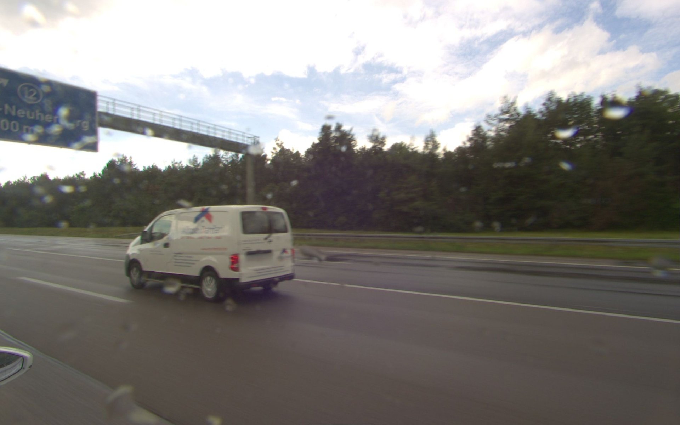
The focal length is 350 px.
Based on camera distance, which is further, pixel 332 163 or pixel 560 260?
pixel 332 163

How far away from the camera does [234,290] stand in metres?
5.93

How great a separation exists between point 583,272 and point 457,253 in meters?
6.93

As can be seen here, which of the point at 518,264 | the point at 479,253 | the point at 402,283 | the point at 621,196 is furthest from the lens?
the point at 621,196

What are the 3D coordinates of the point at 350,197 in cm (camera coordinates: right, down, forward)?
(91, -190, 3207)

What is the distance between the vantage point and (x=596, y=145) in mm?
32943

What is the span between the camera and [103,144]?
21078 mm

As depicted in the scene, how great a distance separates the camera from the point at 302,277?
6307 millimetres

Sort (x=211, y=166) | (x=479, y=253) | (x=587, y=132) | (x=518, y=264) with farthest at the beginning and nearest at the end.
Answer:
(x=211, y=166) → (x=587, y=132) → (x=479, y=253) → (x=518, y=264)

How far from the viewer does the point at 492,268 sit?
11422mm

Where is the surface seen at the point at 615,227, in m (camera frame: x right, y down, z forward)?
(21.77, 0.66, 27.57)

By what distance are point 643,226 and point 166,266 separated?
3313cm

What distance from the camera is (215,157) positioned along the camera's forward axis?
60.1 meters

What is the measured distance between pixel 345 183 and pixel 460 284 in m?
26.0

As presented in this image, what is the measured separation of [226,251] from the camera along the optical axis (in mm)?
6382

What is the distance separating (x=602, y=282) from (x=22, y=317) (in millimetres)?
12151

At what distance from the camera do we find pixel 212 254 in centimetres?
653

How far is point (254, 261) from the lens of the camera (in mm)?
5996

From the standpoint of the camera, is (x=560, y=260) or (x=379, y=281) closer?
(x=379, y=281)

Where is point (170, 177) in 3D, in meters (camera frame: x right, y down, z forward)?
(-24.46, -5.69, 49.94)

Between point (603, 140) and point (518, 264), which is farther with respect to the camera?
point (603, 140)

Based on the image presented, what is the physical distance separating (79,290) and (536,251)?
17.1m

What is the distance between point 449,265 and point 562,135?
30.2 metres
